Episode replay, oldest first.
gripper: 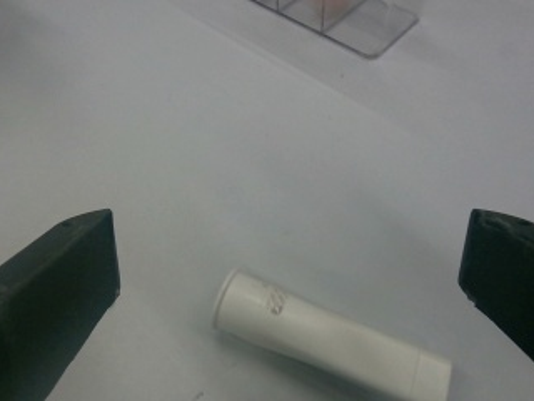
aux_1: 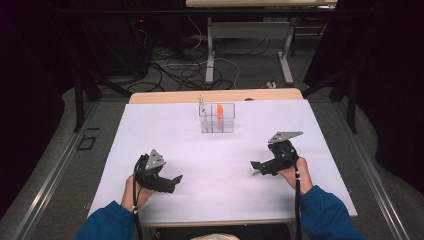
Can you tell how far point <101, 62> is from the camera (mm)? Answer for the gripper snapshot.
257
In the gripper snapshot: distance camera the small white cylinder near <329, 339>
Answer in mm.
133
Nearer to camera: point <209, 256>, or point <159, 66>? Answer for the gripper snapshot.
point <209, 256>
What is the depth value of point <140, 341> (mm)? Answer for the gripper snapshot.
157
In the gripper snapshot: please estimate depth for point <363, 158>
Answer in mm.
199
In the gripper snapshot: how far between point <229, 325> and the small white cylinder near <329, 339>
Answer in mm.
38
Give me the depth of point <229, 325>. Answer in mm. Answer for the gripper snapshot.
140
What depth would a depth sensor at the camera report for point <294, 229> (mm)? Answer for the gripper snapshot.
180
